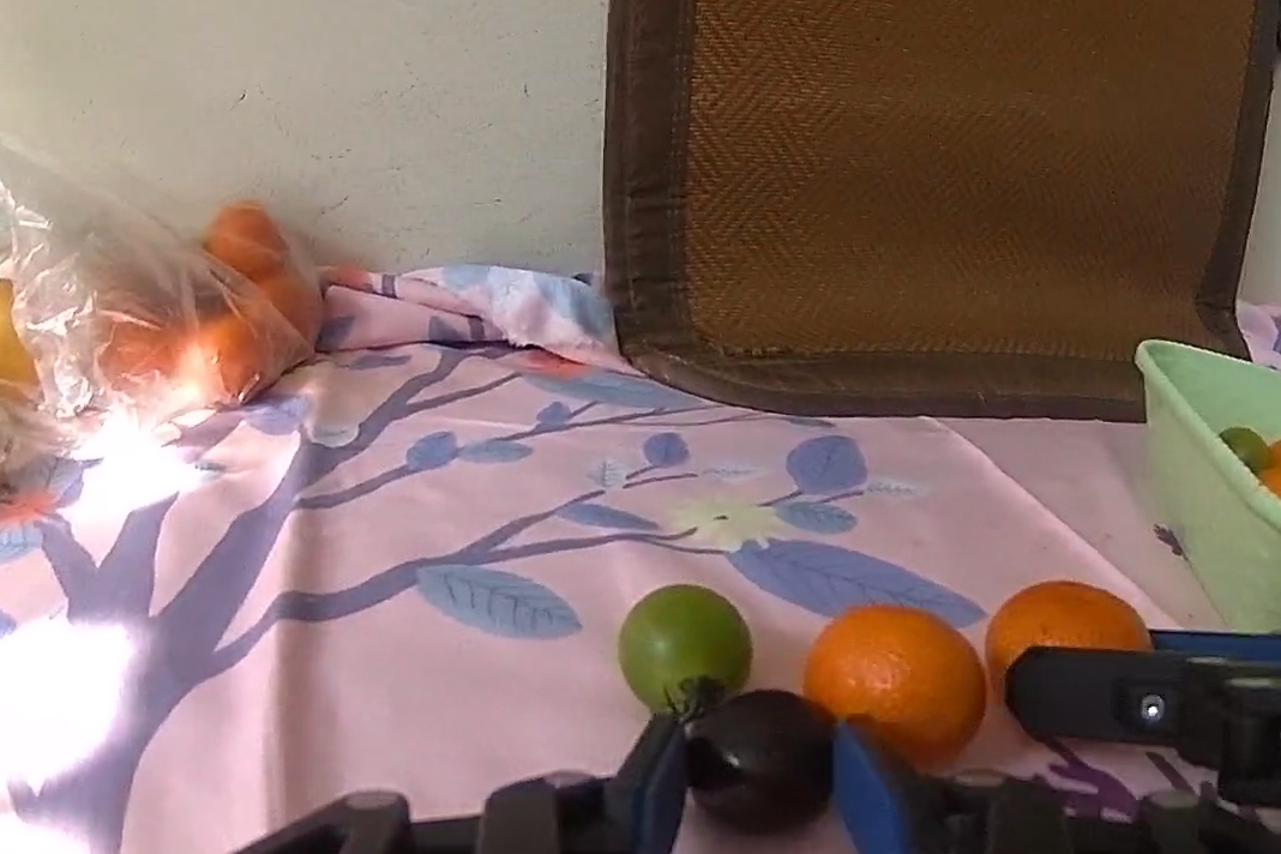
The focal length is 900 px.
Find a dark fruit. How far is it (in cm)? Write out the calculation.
Pixel: (762, 747)
Opposite edges: (760, 691), (760, 833)
Size in pixels = 833 - 691 = 142 px
Real size ≈ 2.5 cm
Depth = focal length * real size / size in pixels = 900 * 2.5 / 142 = 15.8 cm
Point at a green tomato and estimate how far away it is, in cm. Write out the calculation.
Pixel: (681, 639)
Opposite edges: (618, 648), (751, 648)
Size in pixels = 751 - 618 = 133 px
Real size ≈ 2.7 cm
Depth = focal length * real size / size in pixels = 900 * 2.7 / 133 = 18.3 cm
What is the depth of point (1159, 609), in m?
0.251
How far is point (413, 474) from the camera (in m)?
0.256
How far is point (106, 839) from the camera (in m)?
0.126
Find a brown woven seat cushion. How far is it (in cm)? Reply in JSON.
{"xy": [948, 12], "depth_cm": 35.8}
